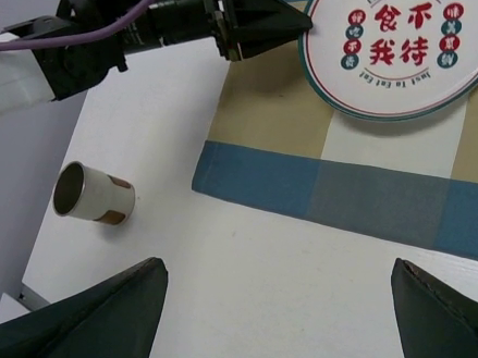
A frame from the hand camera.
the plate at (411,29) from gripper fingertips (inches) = 14.4
